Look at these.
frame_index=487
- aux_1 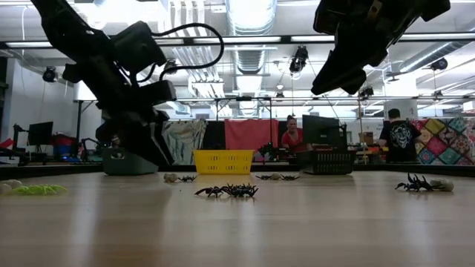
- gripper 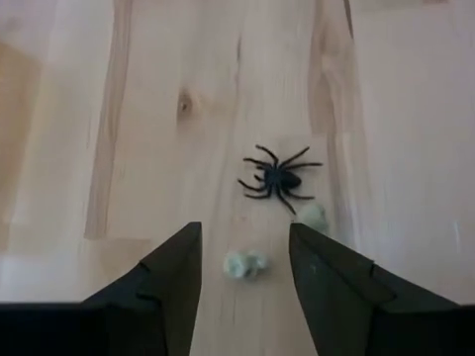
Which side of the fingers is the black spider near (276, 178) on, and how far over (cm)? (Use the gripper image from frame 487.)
right: 1.5 centimeters
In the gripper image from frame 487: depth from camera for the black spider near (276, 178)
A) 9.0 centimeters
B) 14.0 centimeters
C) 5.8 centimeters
B
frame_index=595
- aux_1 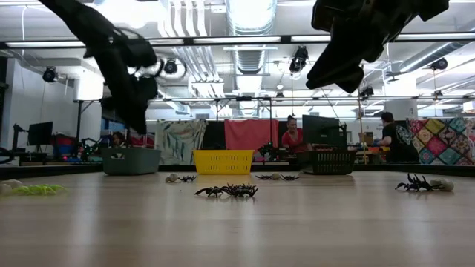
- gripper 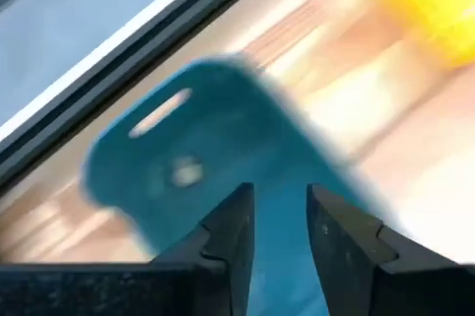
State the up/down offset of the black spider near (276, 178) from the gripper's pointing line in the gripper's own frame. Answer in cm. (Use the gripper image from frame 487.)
up: 0.9 centimeters
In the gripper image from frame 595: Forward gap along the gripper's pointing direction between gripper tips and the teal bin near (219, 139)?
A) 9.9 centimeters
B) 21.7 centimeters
A
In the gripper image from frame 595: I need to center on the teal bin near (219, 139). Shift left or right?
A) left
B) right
A
